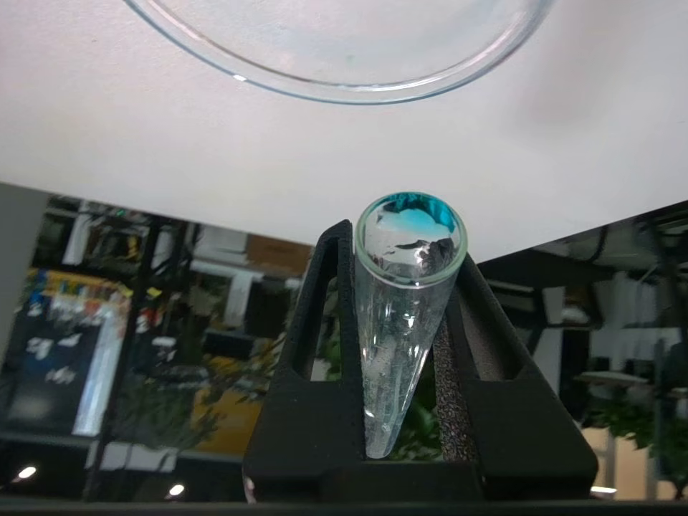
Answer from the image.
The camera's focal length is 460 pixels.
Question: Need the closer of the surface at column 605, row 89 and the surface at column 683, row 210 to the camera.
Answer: The surface at column 605, row 89 is nearer.

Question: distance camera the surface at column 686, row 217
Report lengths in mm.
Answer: 276 millimeters or so.

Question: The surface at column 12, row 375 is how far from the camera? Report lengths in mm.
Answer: 3452 millimeters.

